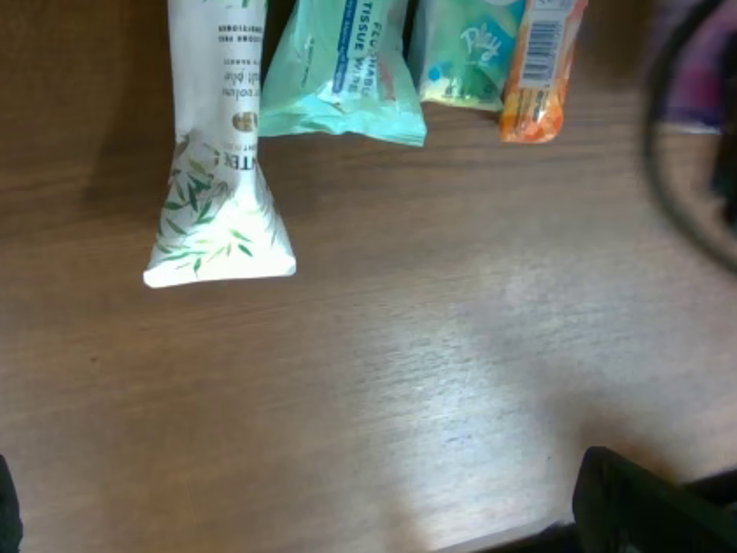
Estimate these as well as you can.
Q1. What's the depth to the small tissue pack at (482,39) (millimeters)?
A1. It's about 280 mm away.

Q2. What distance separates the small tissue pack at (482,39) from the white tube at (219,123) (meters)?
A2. Roughly 0.134 m.

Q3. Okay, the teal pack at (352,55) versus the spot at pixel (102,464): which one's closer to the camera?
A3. The teal pack at (352,55), I think.

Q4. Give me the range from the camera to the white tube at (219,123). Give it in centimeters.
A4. It's 23.4 cm away.

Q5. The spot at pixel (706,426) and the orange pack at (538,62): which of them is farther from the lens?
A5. Probably the spot at pixel (706,426).

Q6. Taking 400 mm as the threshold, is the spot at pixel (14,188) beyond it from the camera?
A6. No

